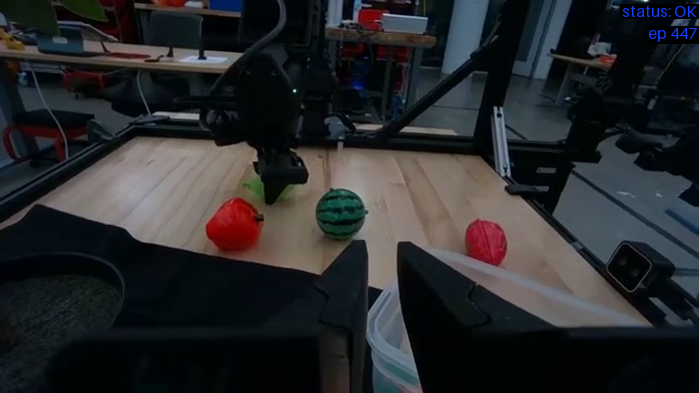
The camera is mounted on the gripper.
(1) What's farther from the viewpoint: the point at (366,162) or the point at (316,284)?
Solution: the point at (366,162)
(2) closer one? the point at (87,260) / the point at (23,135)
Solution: the point at (87,260)
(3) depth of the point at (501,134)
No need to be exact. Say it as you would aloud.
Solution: seventy-four centimetres
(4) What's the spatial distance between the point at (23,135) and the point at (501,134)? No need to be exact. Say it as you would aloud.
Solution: two hundred ninety-seven centimetres
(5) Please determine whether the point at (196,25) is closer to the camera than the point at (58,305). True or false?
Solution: false
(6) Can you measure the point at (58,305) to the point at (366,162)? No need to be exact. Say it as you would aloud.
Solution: fifty-five centimetres
